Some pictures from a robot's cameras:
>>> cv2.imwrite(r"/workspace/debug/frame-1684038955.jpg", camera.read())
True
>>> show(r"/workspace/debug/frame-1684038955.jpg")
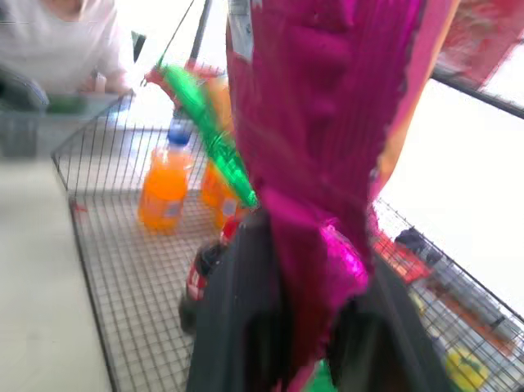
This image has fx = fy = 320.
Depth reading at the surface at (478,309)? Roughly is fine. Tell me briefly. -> 0.56 m, roughly.
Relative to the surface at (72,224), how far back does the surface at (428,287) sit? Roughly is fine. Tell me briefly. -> My estimate is 0.13 m.
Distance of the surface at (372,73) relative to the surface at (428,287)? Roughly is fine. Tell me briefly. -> roughly 0.62 m
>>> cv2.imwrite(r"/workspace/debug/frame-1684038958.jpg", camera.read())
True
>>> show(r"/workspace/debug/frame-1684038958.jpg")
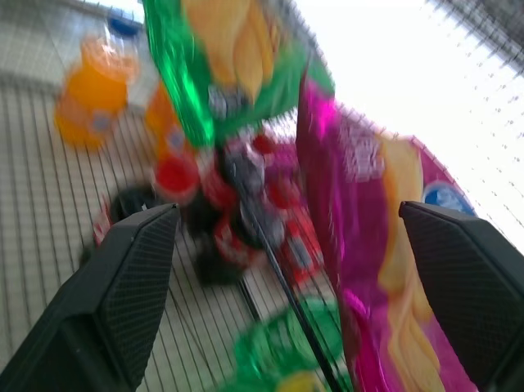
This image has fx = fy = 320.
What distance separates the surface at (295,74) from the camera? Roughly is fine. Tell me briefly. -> 0.19 m from the camera.
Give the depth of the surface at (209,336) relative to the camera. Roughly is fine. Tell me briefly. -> It's about 0.34 m away.
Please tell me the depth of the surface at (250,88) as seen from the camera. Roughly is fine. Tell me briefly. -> Its depth is about 0.17 m.
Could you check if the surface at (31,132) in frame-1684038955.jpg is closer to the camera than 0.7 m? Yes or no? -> Yes
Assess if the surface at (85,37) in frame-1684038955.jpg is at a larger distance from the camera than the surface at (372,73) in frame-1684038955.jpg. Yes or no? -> Yes
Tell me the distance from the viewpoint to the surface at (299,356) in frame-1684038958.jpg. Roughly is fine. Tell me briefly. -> 0.27 m from the camera.
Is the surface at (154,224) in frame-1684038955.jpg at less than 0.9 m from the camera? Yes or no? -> Yes
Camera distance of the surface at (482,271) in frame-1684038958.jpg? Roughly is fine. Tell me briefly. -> Approximately 0.07 m.
